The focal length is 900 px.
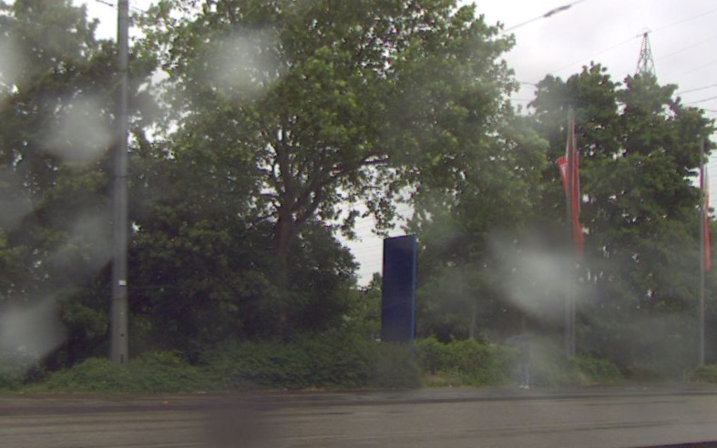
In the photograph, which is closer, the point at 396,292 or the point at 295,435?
the point at 295,435

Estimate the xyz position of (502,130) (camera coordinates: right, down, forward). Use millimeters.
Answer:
(3873, -2444, 26271)

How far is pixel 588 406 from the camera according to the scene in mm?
22680

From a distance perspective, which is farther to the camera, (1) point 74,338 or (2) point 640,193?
(2) point 640,193

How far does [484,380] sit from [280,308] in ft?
25.0

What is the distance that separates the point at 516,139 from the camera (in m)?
26.6

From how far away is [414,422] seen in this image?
54.0 ft

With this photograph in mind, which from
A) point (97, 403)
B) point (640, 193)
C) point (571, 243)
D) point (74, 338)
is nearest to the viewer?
point (97, 403)

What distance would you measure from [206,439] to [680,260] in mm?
36268

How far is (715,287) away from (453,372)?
2156 centimetres

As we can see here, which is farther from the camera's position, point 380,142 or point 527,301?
point 527,301

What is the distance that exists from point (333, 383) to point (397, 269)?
536 centimetres

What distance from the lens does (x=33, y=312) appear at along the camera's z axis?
24445 millimetres

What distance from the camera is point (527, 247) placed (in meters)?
42.1

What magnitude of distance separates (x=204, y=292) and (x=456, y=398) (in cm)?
737

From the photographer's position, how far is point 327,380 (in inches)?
1039

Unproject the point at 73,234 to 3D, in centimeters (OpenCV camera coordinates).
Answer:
(-710, 21, 2171)

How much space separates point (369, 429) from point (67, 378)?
32.5 ft

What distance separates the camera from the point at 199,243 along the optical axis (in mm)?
23382

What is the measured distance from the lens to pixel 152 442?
1210 cm

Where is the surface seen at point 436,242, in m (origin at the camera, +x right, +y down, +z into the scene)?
(3.60, 0.92, 44.14)

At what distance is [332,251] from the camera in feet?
94.2

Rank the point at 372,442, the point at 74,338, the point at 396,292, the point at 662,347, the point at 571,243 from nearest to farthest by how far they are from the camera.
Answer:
the point at 372,442, the point at 74,338, the point at 396,292, the point at 571,243, the point at 662,347
